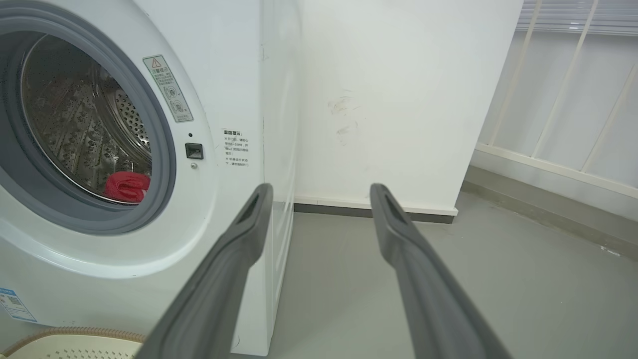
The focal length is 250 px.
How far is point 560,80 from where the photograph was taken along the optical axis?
1159 millimetres

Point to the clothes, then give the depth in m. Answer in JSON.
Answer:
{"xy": [127, 185], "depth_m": 0.543}

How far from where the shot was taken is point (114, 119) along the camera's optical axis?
0.65 m

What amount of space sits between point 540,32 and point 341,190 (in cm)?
127.8

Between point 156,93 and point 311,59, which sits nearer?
point 156,93

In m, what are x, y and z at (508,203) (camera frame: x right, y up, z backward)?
(0.954, -0.133, -1.209)

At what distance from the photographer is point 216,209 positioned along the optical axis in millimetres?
354

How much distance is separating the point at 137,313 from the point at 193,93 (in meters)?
0.46

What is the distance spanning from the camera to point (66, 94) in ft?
1.80

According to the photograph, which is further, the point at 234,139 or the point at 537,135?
the point at 537,135

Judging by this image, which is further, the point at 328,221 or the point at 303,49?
the point at 328,221

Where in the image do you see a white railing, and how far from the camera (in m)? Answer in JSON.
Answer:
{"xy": [559, 99], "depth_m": 1.158}

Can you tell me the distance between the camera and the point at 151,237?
1.343 feet

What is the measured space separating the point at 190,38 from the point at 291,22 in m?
0.25

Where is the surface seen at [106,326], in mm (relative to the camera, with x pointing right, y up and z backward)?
(-449, -318, -496)

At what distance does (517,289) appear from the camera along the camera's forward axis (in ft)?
2.49

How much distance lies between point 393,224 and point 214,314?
0.06 meters

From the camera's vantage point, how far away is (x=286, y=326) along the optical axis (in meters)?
0.61

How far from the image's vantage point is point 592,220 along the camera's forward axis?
1.05 metres
